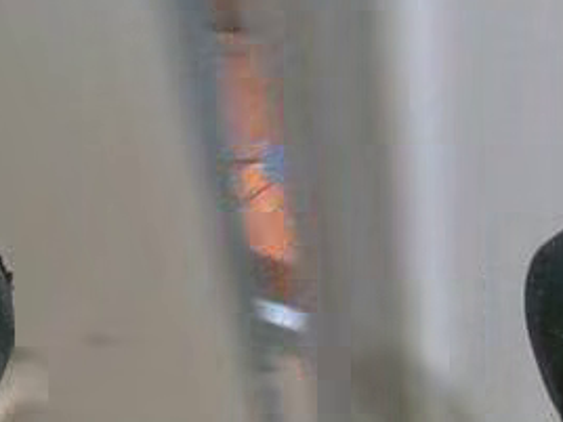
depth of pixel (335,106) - 0.230 metres.
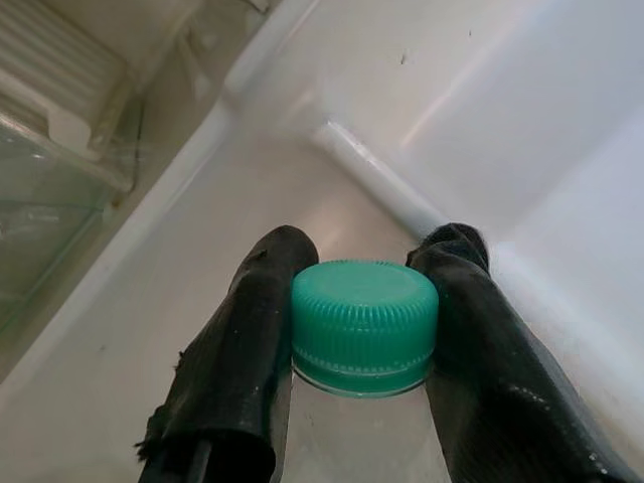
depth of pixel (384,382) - 0.071 metres.
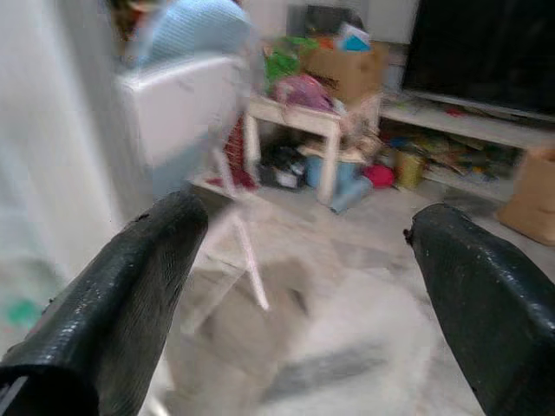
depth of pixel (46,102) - 0.289 metres.
